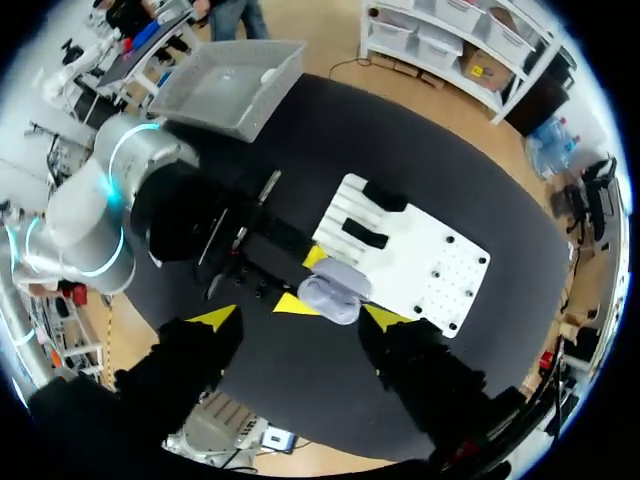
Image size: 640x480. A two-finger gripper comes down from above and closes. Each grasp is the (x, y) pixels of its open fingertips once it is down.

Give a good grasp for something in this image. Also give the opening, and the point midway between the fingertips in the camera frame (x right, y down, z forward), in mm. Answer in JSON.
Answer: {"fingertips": [[338, 218], [388, 251]], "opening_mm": 89, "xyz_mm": [80, 2, 298]}

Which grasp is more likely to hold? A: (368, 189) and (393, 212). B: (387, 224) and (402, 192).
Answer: B

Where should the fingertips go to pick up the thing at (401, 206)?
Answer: [[375, 214], [388, 188]]

